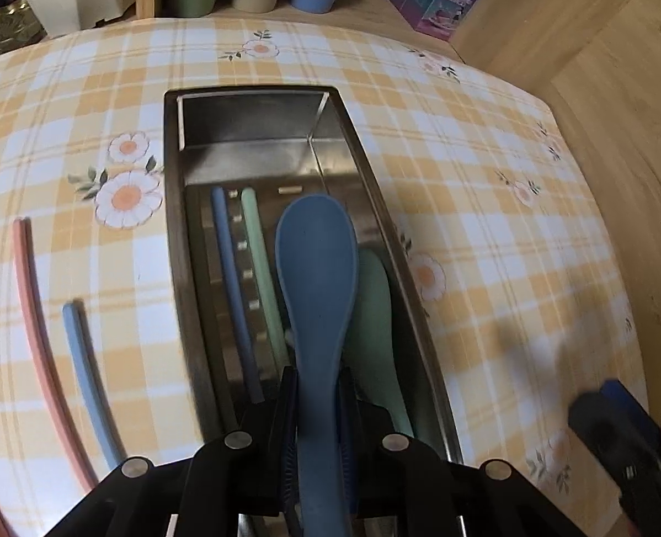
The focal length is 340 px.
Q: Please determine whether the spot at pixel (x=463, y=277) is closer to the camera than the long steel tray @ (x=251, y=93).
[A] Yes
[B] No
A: B
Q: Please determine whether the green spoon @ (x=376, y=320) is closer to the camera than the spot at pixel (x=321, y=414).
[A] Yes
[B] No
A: B
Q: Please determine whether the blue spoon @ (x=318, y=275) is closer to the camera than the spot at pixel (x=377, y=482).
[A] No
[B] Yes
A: A
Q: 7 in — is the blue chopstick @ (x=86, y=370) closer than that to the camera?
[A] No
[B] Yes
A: B
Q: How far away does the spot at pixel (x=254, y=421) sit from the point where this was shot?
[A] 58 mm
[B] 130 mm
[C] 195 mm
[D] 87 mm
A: D
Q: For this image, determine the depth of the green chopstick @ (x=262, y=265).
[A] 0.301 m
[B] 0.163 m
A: B
